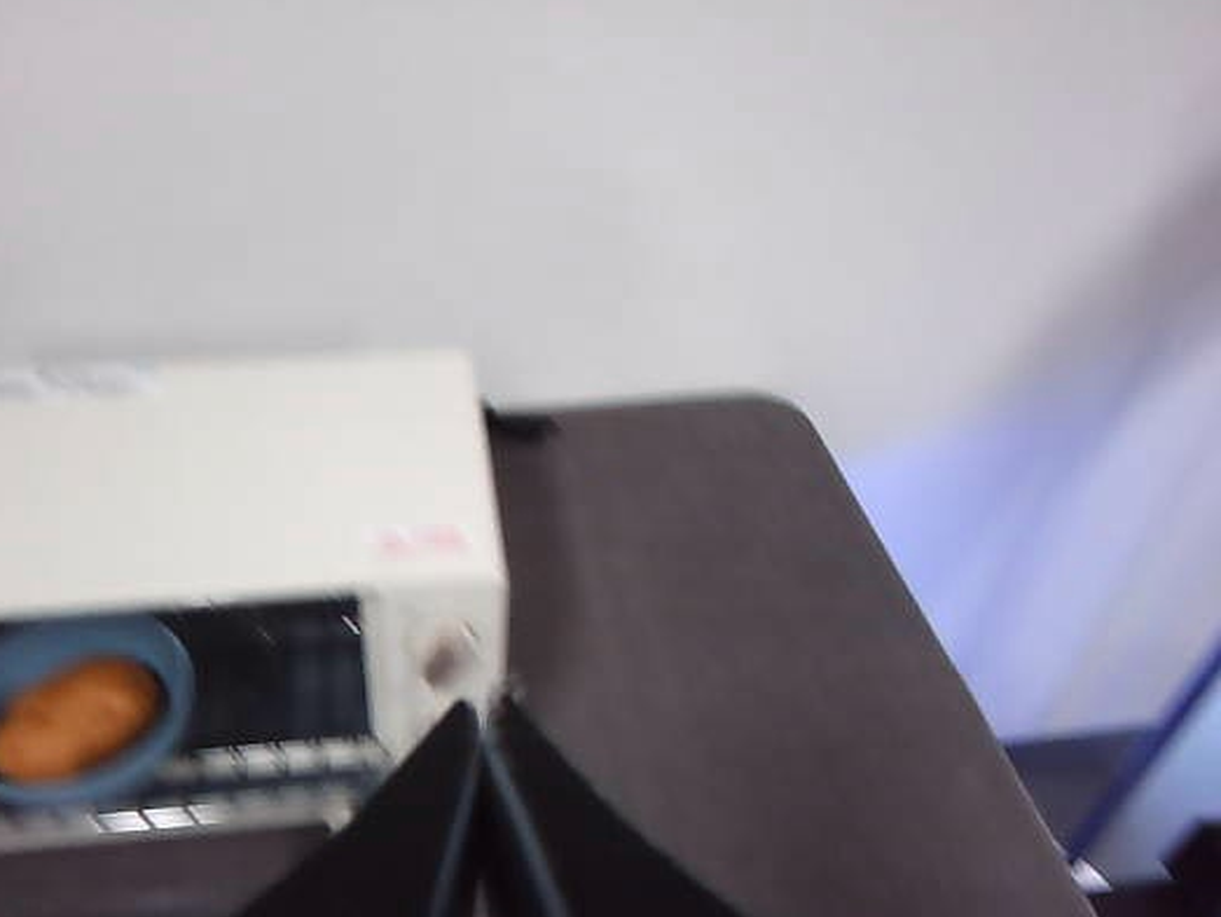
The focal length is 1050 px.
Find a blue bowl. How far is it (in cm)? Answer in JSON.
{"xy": [38, 651], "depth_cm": 56.5}
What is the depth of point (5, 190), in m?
0.757
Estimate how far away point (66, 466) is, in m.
0.571
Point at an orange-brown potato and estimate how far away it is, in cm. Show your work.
Position in the image: (85, 712)
Opposite edges: (50, 677), (93, 763)
Apparent size = sqrt((93 - 50)^2 + (763 - 677)^2) = 96 px
Actual size: about 5.0 cm
Depth = focal length * actual size / apparent size = 1050 * 5.0 / 96 = 54.7 cm
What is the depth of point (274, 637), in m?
0.677
